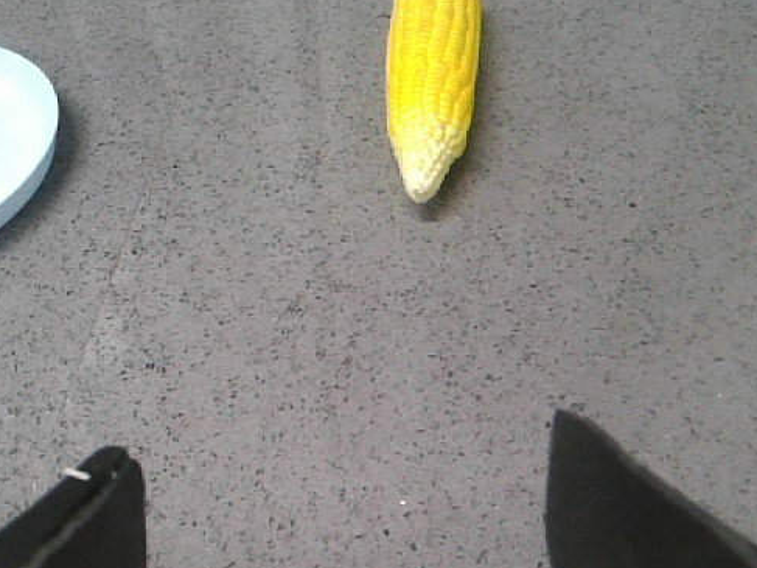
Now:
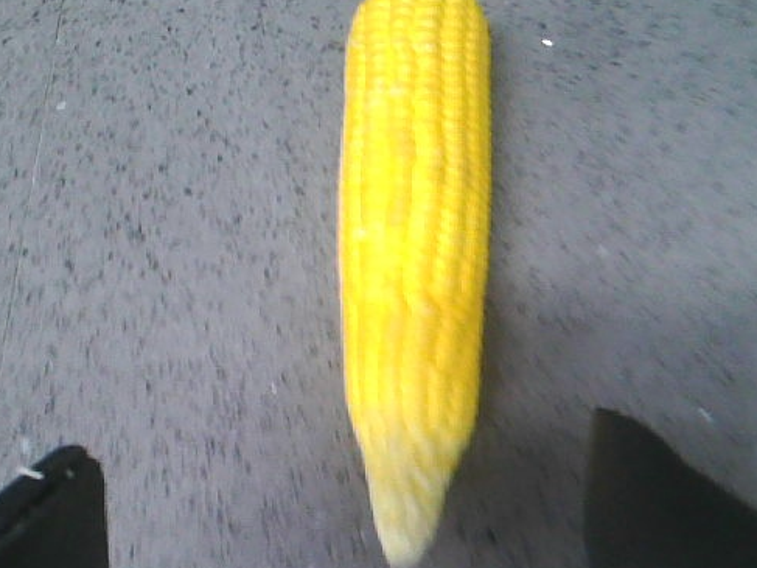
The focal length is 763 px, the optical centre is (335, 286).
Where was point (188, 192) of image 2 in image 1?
[288, 71]
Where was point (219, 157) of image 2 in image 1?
[309, 58]
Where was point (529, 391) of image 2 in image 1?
[506, 160]
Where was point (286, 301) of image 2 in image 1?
[349, 118]
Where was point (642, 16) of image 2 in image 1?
[578, 8]
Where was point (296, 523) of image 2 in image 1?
[350, 213]
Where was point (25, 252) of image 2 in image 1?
[182, 93]
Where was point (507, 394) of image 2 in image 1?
[491, 161]
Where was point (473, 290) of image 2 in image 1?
[469, 71]
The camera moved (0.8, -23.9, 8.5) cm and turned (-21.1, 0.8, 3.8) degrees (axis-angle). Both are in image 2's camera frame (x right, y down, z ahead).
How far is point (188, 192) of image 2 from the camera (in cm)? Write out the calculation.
In image 1: (288, 71)
Lens distortion: small
Corrected for the turn = (288, 71) rotated by (21.1, -0.8, -3.8) degrees = (239, -281)
Parallax in y = -281 − 192 = -473 px
Pixels from centre = -281 − 286 = -567 px
Depth = (focal length × move down − pixels from centre × move ahead) ÷ parallax = (763 × (-23.9) − (-567) × 8.5) ÷ (-473) = (-18235.7 − (-4819.5)) ÷ (-473) = -13416.2 ÷ (-473) = 28.4 cm
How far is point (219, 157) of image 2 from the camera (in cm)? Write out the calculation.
In image 1: (309, 58)
Lens distortion: small
Corrected for the turn = (309, 58) rotated by (21.1, -0.8, -3.8) degrees = (263, -301)
Parallax in y = -301 − 157 = -458 px
Pixels from centre = -301 − 286 = -587 px
Depth = (focal length × move down − pixels from centre × move ahead) ÷ parallax = (763 × (-23.9) − (-587) × 8.5) ÷ (-458) = (-18235.7 − (-4989.5)) ÷ (-458) = -13246.2 ÷ (-458) = 28.9 cm
